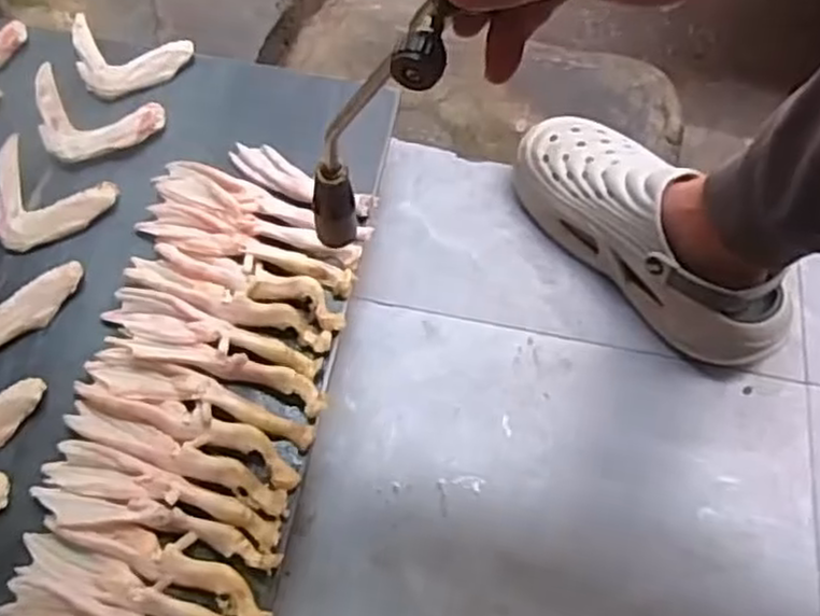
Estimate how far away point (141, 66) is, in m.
0.76
